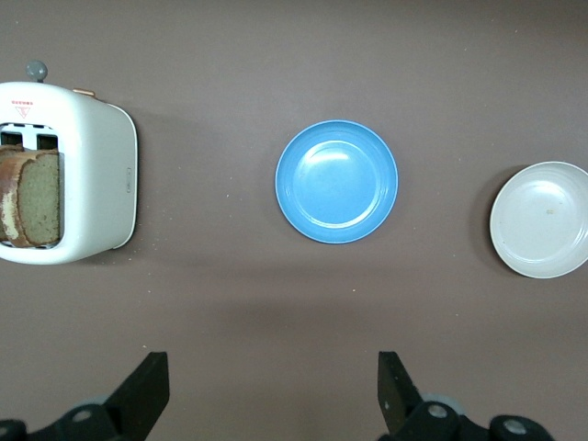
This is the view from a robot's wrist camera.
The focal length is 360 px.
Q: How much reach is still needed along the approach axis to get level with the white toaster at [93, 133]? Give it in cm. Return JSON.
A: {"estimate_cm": 29.7}
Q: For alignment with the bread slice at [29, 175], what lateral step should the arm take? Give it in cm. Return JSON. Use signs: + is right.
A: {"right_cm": -27.7}
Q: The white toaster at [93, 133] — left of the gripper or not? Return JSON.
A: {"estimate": true}
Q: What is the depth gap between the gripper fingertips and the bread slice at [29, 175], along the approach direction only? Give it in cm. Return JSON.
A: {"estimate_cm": 22.3}
